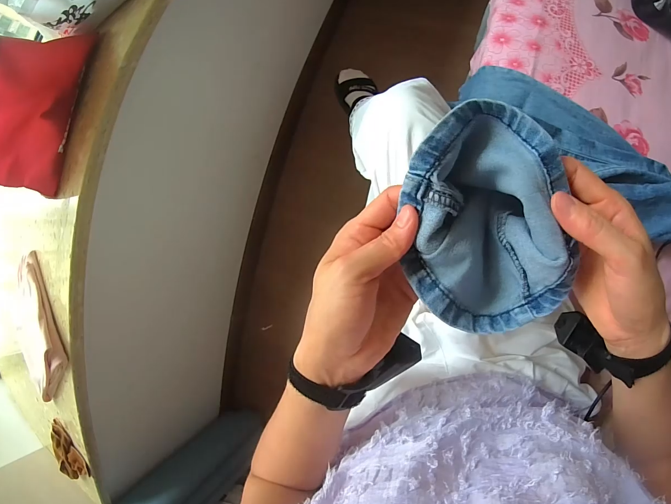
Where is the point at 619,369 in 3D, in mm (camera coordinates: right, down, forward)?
(211, 89, 178)

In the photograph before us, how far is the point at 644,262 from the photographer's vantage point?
0.135m

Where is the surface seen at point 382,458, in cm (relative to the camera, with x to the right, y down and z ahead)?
(3.2, 16.2, 23.1)

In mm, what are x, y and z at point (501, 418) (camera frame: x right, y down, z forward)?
(138, 143, 241)

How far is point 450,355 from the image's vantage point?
366 mm

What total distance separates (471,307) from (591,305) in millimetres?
94

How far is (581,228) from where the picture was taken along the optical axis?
156 millimetres

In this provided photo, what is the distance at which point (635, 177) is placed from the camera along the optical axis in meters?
0.337

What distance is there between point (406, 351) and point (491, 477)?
128mm

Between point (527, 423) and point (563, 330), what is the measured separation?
0.088 m

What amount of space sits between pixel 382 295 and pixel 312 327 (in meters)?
0.057

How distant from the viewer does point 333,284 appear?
0.213 m

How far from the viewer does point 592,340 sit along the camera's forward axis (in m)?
0.213

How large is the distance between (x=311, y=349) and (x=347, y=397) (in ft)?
0.175

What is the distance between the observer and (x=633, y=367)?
166mm

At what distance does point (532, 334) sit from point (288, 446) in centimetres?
27.5

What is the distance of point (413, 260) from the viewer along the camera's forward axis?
0.766ft

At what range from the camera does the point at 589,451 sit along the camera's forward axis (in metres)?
0.169
